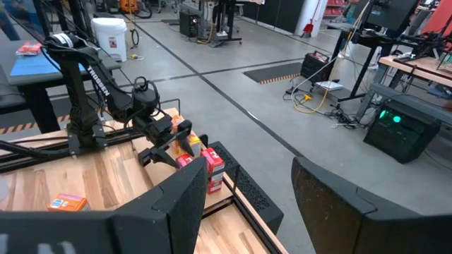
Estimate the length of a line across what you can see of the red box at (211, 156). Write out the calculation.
Real span ≈ 7.3 cm
Edge pixels: (208, 148), (217, 170)
Apparent span = sqrt((217 - 208)^2 + (170 - 148)^2) = 24 px
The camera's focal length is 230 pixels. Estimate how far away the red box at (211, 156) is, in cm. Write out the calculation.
Depth = focal length * real span / apparent span = 230 * 7.3 / 24 = 70.0 cm
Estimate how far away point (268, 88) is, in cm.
343.3
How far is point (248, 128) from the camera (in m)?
2.565
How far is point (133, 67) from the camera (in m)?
3.596
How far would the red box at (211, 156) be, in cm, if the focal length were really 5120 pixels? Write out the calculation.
Depth = focal length * real span / apparent span = 5120 * 7.3 / 24 = 1557.3 cm
